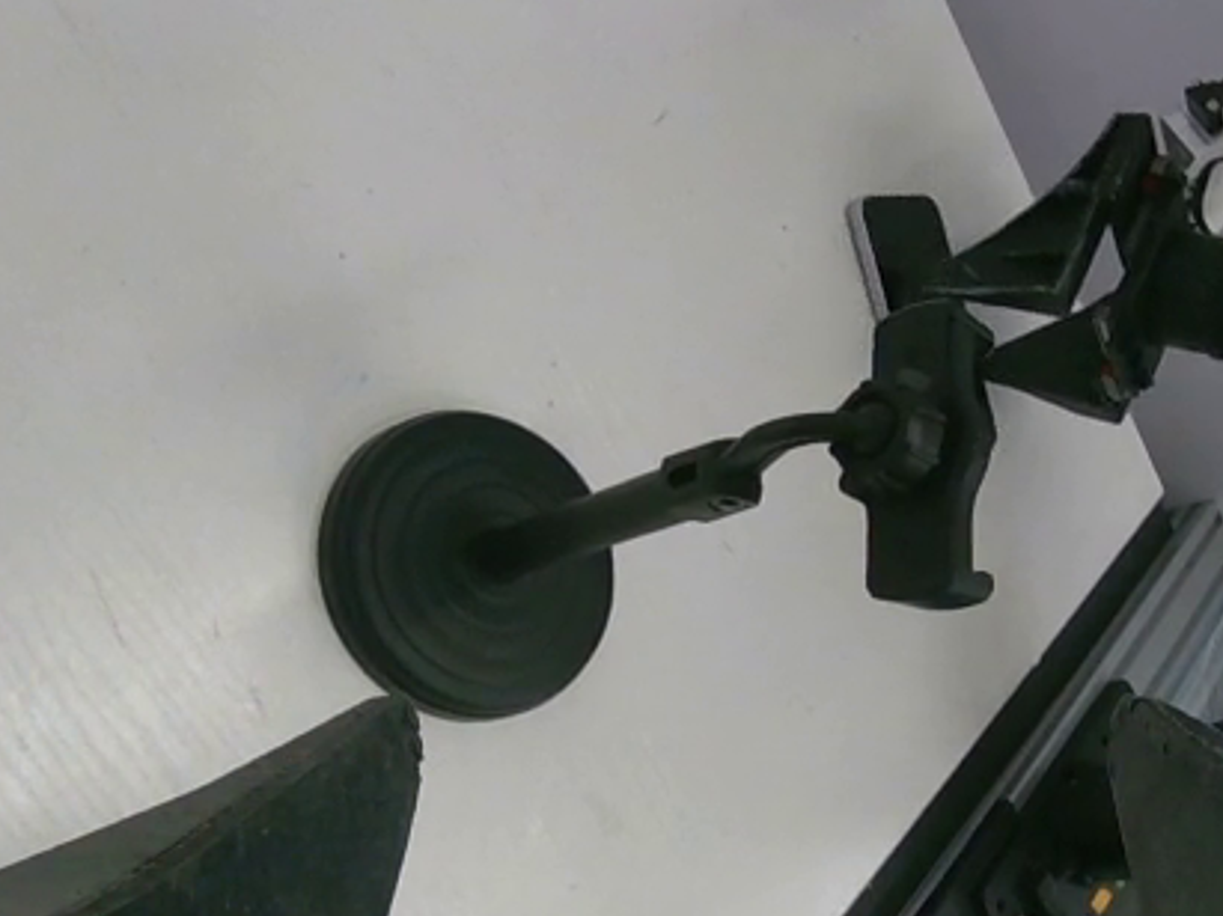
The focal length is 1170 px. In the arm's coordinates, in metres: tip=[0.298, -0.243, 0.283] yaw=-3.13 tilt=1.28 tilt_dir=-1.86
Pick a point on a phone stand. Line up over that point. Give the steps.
Phone stand: pixel (477, 566)
Going straight down, the gripper lands at: (120, 823)
Gap right in the picture ≈ 0.098 m
Gap up in the picture ≈ 0.094 m
Picture right, in the arm's axes = (cos(yaw), sin(yaw)) = (cos(-3.13), sin(-3.13)) = (-1.000, -0.012)
Picture up, in the arm's axes = (-sin(yaw), cos(yaw)) = (0.012, -1.000)
Move = gap right × picture right + gap up × picture up = 0.098 × (-1.000, -0.012) + 0.094 × (0.012, -1.000) = (-0.097, -0.095) m
Goal = tip + move = (0.298, -0.243) + (-0.097, -0.095) = (0.201, -0.338) m
Length of the move = √((-0.097)² + (-0.095)²) = 0.136 m
Lined up to begin with (within 0.02 m)? 0.136 ≥ 0.02, so no
